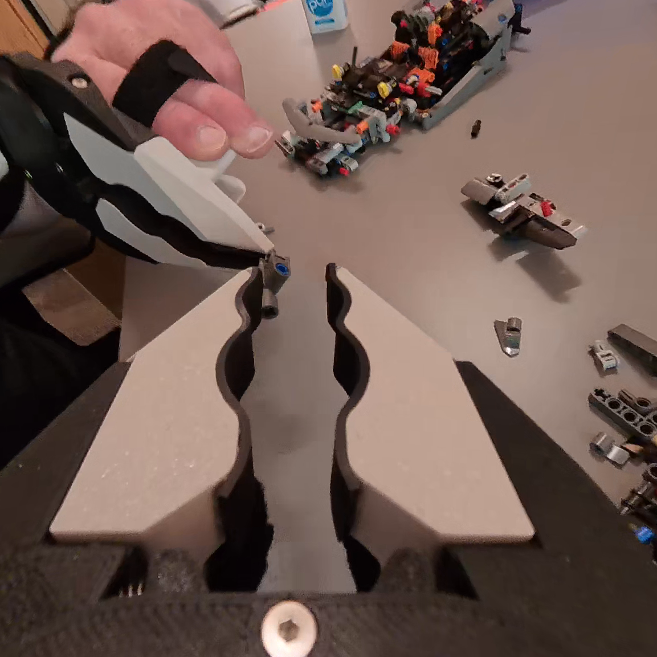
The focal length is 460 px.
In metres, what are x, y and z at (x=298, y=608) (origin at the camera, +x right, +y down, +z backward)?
(-0.004, 0.032, -0.053)

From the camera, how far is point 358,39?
526 millimetres

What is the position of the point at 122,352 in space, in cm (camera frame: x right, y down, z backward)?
(-16.6, 1.8, -35.4)

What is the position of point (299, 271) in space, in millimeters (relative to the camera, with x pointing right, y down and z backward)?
(-25, -45, -351)

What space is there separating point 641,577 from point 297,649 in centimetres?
4.4

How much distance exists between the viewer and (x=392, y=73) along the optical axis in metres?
0.393

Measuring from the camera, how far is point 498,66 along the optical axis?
0.415m

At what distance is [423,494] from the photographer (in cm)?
7.0

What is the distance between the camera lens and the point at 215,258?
0.190 meters

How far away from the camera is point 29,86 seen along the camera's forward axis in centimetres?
18.4

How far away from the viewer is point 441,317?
0.298 m

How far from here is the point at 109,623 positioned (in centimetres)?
4.9

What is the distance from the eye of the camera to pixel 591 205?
0.316 meters
